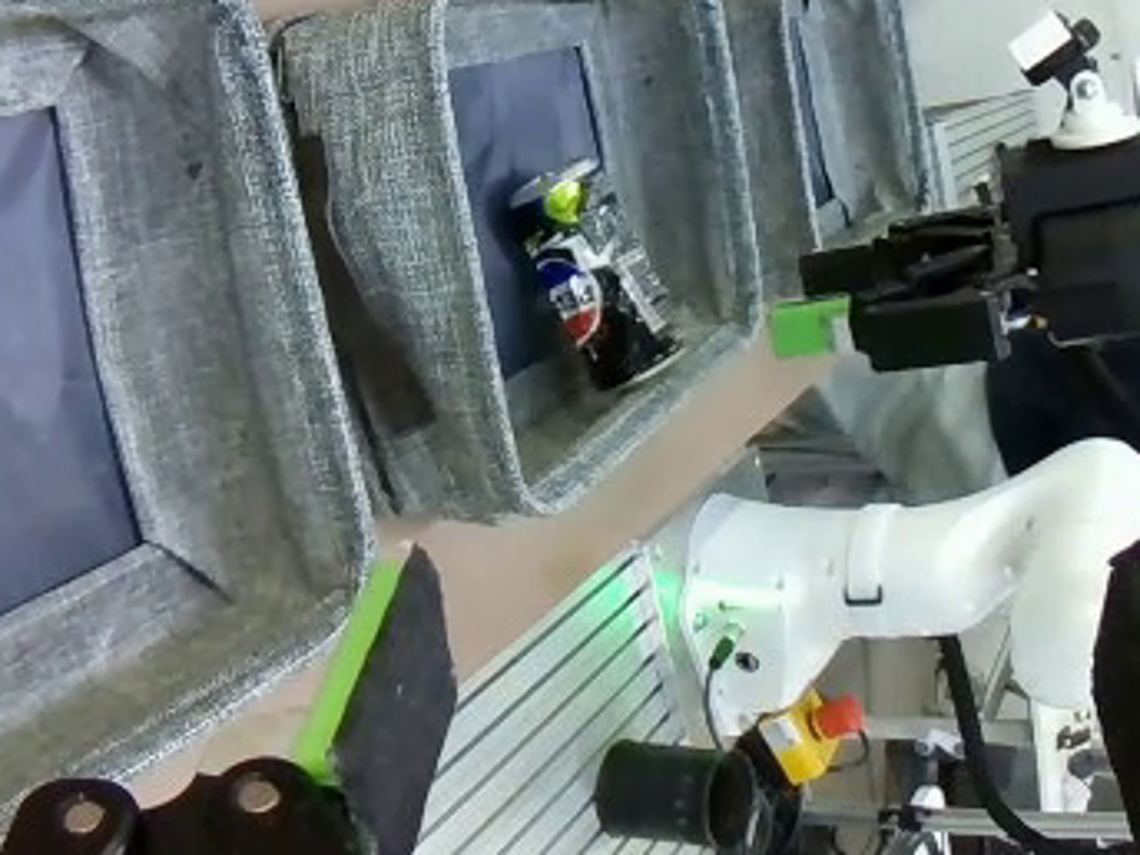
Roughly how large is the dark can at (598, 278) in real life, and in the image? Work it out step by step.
Real span ≈ 11.1 cm
Edge pixels: (545, 173), (645, 372)
Apparent span = √((645 - 545)² + (372 - 173)²) = 223 px
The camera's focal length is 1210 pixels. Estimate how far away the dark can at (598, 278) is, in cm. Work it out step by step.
Depth = focal length × real span / apparent span = 1210 × 11.1 / 223 = 60.2 cm
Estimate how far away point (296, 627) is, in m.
0.370
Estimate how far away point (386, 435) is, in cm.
48.9
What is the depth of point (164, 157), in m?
0.396
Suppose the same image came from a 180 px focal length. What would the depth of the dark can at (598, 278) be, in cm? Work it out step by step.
Depth = focal length × real span / apparent span = 180 × 11.1 / 223 = 9.0 cm
